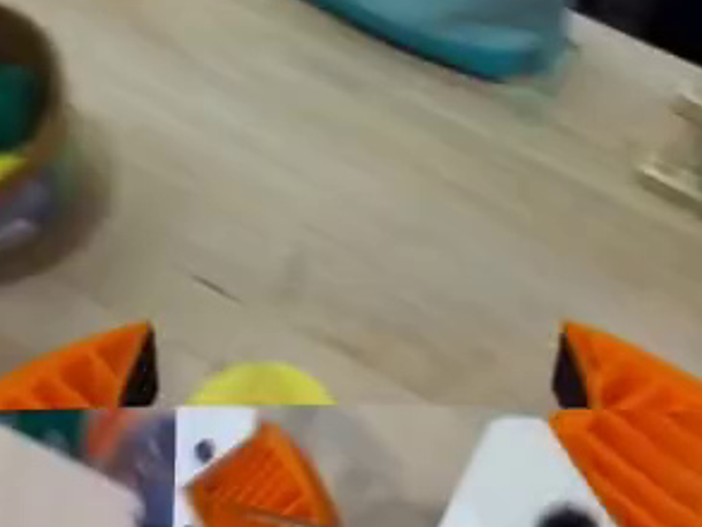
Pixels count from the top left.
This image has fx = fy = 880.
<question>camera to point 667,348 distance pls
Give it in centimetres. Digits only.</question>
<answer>53.6</answer>
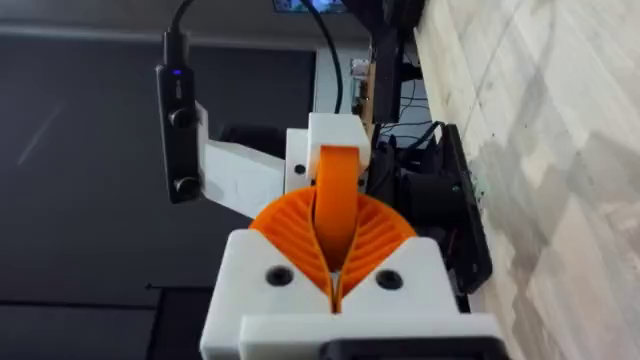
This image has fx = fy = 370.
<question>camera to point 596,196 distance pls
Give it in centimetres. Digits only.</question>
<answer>22.9</answer>
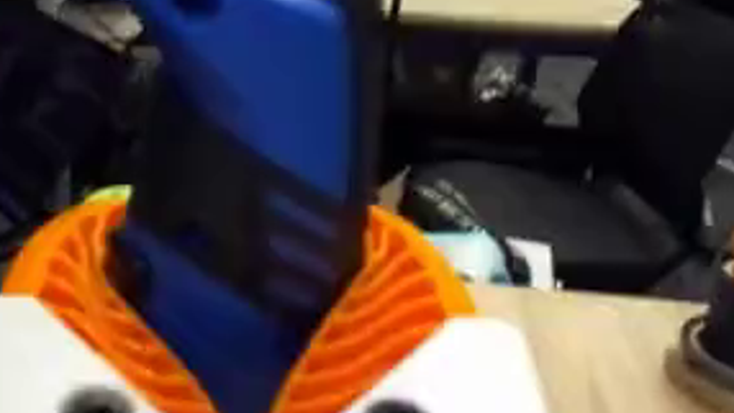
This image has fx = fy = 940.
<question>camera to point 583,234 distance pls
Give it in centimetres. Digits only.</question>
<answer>194.9</answer>
